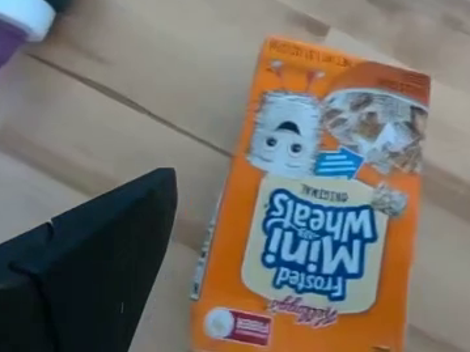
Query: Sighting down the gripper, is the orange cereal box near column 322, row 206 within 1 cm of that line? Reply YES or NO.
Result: NO
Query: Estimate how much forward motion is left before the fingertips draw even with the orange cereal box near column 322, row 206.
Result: 4.2 cm
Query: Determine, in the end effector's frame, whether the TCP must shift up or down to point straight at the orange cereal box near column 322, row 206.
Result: down
